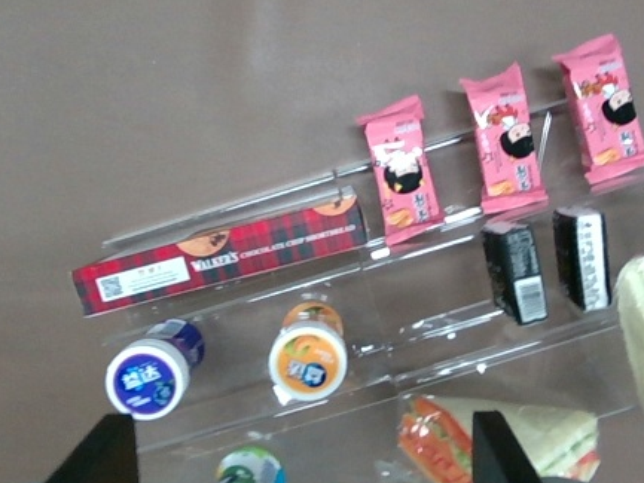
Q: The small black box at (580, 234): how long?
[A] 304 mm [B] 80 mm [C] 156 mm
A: [B]
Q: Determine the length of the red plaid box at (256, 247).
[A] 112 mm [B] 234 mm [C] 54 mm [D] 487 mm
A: [B]
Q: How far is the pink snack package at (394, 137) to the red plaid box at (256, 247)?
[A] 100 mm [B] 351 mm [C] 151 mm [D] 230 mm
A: [C]
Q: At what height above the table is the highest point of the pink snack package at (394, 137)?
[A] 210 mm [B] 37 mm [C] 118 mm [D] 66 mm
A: [D]
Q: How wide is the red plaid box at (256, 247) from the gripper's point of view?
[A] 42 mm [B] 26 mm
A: [A]
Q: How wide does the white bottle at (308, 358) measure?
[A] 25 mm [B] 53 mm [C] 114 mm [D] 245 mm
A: [B]
